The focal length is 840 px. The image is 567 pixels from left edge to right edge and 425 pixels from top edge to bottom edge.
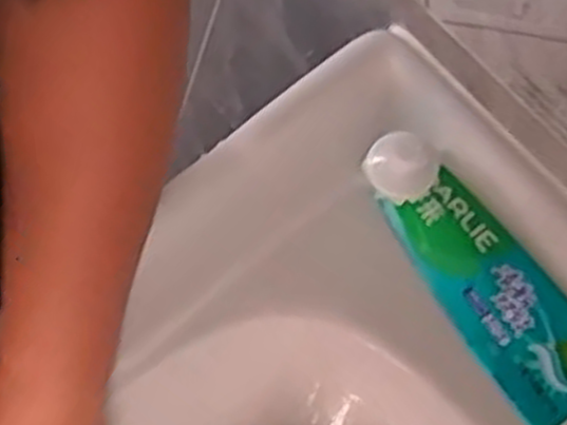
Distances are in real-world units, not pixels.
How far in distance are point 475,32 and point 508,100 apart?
42 mm

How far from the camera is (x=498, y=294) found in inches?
18.69

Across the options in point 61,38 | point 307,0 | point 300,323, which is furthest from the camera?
point 307,0

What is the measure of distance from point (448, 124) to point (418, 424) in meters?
0.161

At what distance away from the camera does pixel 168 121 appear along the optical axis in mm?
344

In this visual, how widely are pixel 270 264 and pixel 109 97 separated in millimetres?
162

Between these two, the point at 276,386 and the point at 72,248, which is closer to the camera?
the point at 72,248

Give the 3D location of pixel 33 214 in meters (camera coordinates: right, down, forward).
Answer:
(-0.104, 0.002, 0.339)

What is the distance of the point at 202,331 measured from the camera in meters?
0.466

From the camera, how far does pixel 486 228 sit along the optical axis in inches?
18.89

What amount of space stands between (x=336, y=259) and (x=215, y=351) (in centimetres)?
8.2

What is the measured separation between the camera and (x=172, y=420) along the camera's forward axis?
480 millimetres

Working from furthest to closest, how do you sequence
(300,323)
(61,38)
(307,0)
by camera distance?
(307,0) > (300,323) > (61,38)

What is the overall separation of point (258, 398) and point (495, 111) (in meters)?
0.204

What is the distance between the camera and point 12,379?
0.351 meters

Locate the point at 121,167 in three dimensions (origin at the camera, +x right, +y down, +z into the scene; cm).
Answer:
(-6.6, -1.8, 34.0)

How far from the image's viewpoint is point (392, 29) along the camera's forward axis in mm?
497

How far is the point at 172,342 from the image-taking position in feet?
1.525

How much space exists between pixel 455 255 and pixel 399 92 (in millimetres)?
94

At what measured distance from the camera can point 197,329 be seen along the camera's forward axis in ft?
1.524

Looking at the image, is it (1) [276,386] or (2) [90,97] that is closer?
(2) [90,97]

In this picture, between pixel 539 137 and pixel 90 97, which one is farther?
pixel 539 137

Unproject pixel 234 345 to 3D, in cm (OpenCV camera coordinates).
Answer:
(-2.8, 7.2, 47.2)
